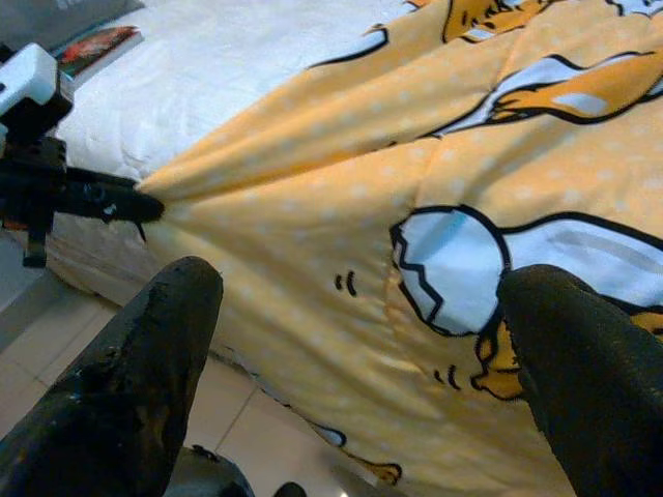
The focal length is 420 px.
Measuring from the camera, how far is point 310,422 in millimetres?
430

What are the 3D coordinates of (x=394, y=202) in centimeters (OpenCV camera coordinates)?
(4.7, -3.3, 31.2)

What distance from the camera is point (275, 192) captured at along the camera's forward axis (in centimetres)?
31.9

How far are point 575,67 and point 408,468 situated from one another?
1.337 ft

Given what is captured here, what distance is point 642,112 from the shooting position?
0.32 meters

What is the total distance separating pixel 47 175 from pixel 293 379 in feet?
0.85

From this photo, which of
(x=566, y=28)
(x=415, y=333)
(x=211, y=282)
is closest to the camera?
(x=211, y=282)

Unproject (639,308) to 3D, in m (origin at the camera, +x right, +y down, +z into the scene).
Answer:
(0.197, 0.039, 0.266)

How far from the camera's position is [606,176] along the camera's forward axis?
0.941ft

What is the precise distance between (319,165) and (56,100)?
7.04 inches

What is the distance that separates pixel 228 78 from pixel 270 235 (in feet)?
1.26

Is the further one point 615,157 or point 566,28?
point 566,28

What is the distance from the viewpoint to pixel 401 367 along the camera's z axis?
0.36 meters

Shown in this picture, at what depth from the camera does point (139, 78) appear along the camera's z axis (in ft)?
2.27

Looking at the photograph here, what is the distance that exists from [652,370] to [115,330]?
8.2 cm

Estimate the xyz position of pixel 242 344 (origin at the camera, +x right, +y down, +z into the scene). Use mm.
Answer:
(-81, 90, 383)

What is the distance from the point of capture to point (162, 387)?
0.07 meters

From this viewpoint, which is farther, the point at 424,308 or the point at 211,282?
the point at 424,308

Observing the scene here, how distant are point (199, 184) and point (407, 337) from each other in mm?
202

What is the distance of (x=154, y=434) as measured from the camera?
0.213ft

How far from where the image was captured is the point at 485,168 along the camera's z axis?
11.74 inches

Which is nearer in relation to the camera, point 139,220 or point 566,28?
point 139,220

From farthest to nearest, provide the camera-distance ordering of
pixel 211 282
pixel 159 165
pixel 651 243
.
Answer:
1. pixel 159 165
2. pixel 651 243
3. pixel 211 282
